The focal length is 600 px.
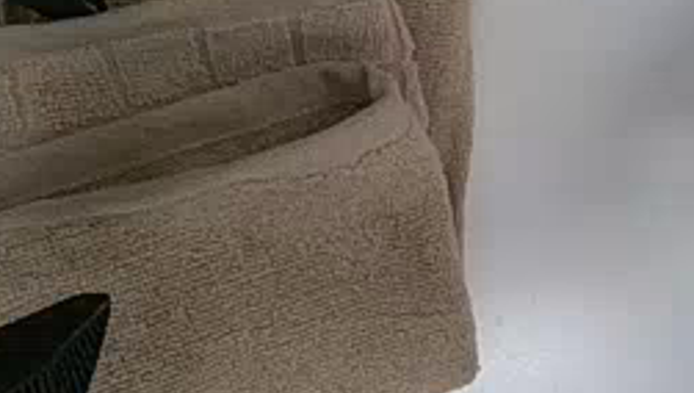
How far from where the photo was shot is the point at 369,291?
236mm

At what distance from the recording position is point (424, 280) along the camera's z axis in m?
0.240

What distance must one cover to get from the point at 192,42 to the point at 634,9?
201 millimetres

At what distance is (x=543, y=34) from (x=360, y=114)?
10.0 centimetres

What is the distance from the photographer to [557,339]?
30.9 cm

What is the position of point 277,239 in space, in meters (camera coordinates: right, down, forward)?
(-0.025, 0.015, 0.221)

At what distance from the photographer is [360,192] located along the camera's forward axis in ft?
0.732

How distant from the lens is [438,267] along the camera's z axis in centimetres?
24.1

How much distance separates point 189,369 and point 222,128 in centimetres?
8.8

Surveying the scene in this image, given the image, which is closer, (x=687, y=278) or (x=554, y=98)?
(x=554, y=98)

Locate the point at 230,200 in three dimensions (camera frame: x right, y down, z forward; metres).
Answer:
(-0.041, 0.001, 0.210)

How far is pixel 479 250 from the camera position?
0.279m

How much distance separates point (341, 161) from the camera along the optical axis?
216 mm

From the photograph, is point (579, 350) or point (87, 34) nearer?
point (87, 34)

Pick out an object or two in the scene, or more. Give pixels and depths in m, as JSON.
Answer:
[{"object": "towel", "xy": [214, 286], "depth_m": 0.217}]

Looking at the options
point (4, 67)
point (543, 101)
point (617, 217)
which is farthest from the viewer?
point (617, 217)

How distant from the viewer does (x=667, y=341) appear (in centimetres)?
33.7

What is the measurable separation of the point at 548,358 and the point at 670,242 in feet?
0.292
